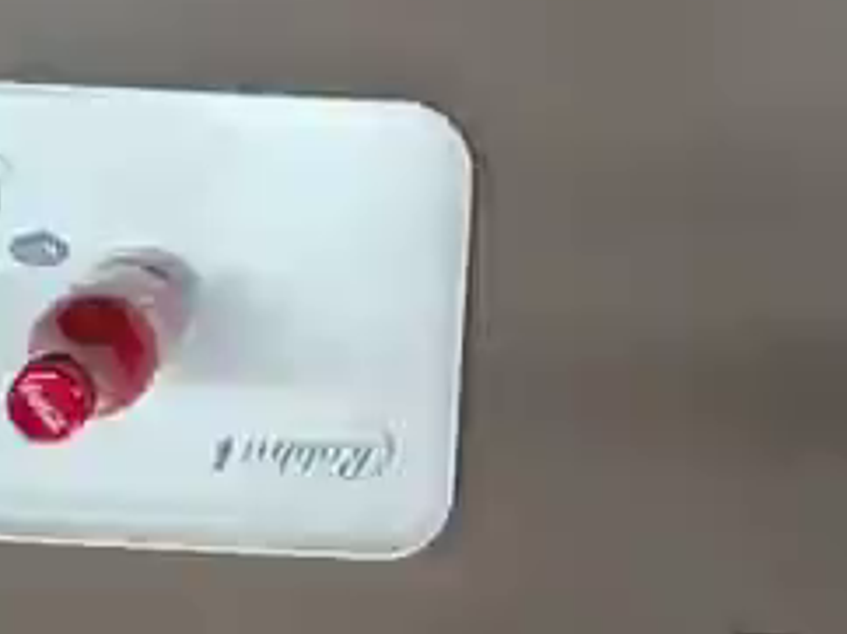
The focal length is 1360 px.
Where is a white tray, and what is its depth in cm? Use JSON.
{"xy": [302, 422], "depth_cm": 65.9}
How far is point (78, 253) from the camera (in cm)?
64.8
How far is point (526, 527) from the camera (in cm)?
66.9
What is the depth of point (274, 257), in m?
0.648
